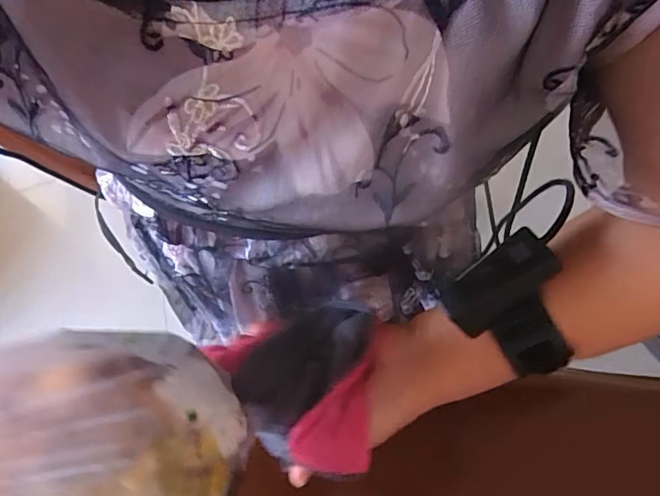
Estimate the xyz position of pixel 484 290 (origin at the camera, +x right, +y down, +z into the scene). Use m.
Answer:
(0.091, 0.025, 0.302)

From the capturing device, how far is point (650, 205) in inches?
8.71

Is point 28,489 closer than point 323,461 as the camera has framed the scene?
Yes

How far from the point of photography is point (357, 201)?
223 millimetres

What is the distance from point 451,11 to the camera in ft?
0.54

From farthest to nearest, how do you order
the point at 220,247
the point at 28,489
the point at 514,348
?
the point at 220,247, the point at 514,348, the point at 28,489

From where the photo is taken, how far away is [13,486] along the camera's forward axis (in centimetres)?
16.6

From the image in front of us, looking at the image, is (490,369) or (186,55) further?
(490,369)

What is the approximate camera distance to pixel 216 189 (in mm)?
228

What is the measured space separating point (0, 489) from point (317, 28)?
0.18 m

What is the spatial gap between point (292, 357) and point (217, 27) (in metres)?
0.25

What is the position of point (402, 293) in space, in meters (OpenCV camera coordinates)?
(0.067, 0.042, 0.474)

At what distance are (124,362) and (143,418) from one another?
0.03 m

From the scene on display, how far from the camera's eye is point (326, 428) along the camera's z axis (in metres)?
0.33

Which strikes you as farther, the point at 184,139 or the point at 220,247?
the point at 220,247

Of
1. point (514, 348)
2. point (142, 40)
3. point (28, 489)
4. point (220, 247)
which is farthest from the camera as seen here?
point (220, 247)

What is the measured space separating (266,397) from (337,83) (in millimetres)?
247

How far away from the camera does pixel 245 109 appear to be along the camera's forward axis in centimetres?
19.3

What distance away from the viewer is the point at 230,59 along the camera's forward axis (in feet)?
0.63

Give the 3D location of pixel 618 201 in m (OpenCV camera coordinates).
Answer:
(0.129, -0.021, 0.229)

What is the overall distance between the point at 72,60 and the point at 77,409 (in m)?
0.13

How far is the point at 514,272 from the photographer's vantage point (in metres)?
0.30

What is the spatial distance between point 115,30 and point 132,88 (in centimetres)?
2.1
